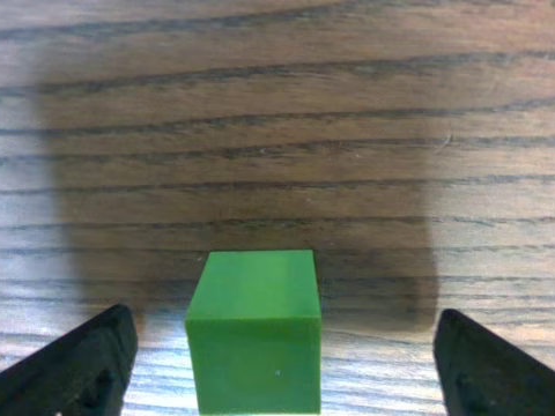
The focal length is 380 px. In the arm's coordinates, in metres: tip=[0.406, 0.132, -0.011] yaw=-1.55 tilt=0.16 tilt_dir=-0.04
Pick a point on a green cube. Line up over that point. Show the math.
Green cube: pixel (252, 322)
Going straight down, the gripper lands at: (284, 328)
Offset right in the picture ~ -0.006 m
Offset up in the picture ~ 0.018 m
Picture right, in the arm's axes = (cos(yaw), sin(yaw)) = (cos(-1.55), sin(-1.55)) = (0.021, -1.000)
Picture up, in the arm's axes = (-sin(yaw), cos(yaw)) = (1.000, 0.021)
Move = offset right * picture right + offset up * picture up = -0.006 * (0.021, -1.000) + 0.018 * (1.000, 0.021) = (0.018, 0.006) m
New position = tip + move = (0.406, 0.132) + (0.018, 0.006) = (0.424, 0.138) m
Length of the move = sqrt(0.018**2 + 0.006**2) = 0.019 m
Lined up before the move (within 0.02 m)? 0.019 < 0.02, so yes
